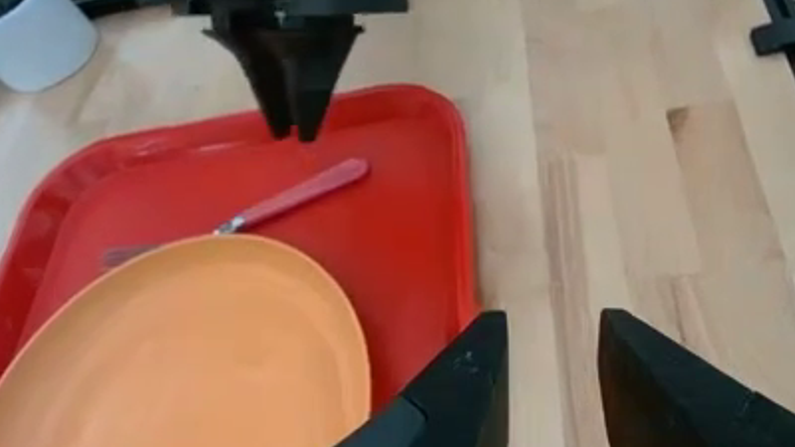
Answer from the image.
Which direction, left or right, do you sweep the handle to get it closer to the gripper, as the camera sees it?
Right.
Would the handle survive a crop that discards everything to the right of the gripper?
Yes.
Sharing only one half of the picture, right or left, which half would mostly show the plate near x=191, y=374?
Left.
